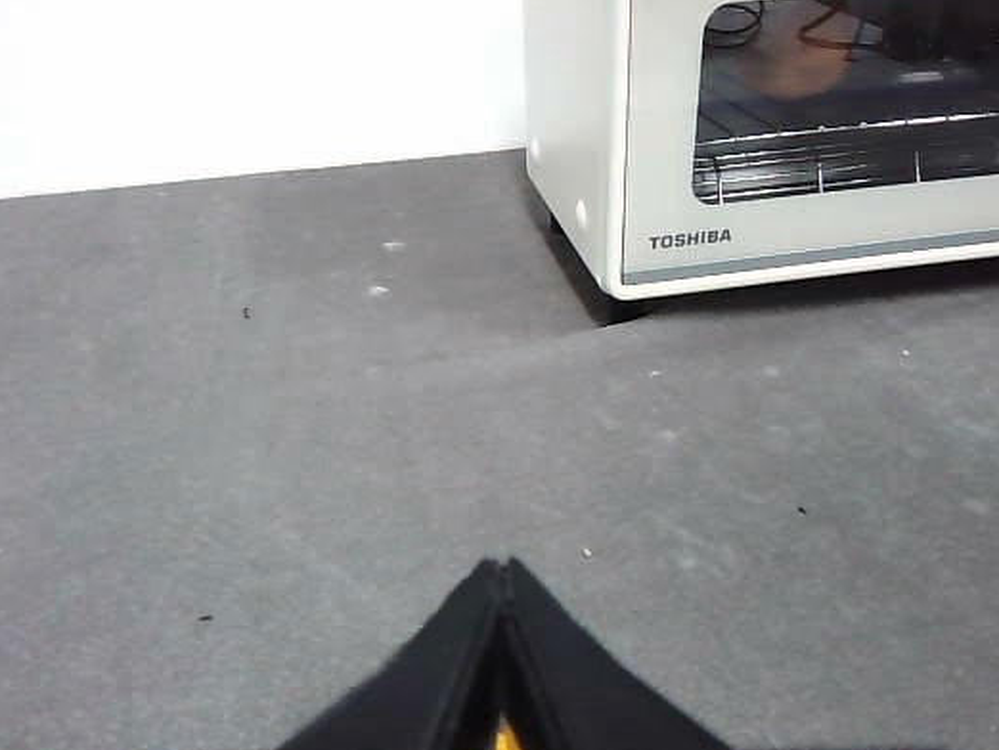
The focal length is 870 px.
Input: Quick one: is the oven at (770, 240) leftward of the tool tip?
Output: No
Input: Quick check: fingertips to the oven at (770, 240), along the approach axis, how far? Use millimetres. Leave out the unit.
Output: 327
